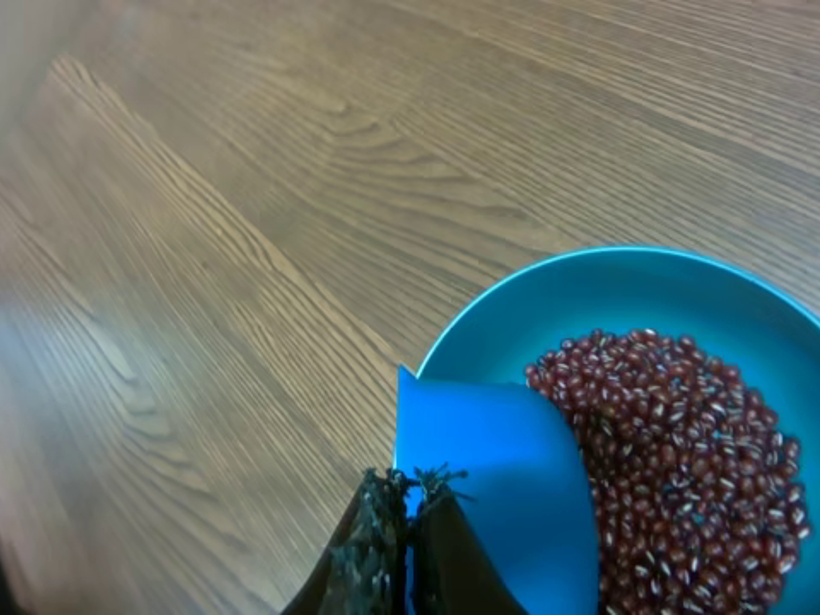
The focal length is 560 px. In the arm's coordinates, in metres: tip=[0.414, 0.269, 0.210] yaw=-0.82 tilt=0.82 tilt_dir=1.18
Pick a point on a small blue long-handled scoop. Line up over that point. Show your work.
Small blue long-handled scoop: pixel (482, 427)
Where the gripper would land: (477, 501)
Error right in the image ~ -0.002 m
Error up in the image ~ 0.017 m
Image right, in the arm's axes = (cos(yaw), sin(yaw)) = (cos(-0.82), sin(-0.82)) = (0.682, -0.731)
Image up, in the arm's axes = (-sin(yaw), cos(yaw)) = (0.731, 0.682)
Move = error right * image right + error up * image up = -0.002 * (0.682, -0.731) + 0.017 * (0.731, 0.682) = (0.011, 0.013) m
New position = tip + move = (0.414, 0.269) + (0.011, 0.013) = (0.425, 0.282) m
Distance to move = sqrt(0.011**2 + 0.013**2) = 0.017 m
Lined up already (within 0.02 m)? 0.017 < 0.02, so yes
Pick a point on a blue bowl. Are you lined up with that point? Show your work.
Blue bowl: pixel (615, 289)
Where the gripper would land: (477, 501)
Error right in the image ~ 0.026 m
Error up in the image ~ 0.081 m
Image right, in the arm's axes = (cos(yaw), sin(yaw)) = (cos(-0.82), sin(-0.82)) = (0.682, -0.731)
Image up, in the arm's axes = (-sin(yaw), cos(yaw)) = (0.731, 0.682)
Move = error right * image right + error up * image up = 0.026 * (0.682, -0.731) + 0.081 * (0.731, 0.682) = (0.077, 0.036) m
New position = tip + move = (0.414, 0.269) + (0.077, 0.036) = (0.491, 0.305) m
Distance to move = sqrt(0.077**2 + 0.036**2) = 0.085 m
Lined up (within 0.02 m)? 0.085 >= 0.02, so no
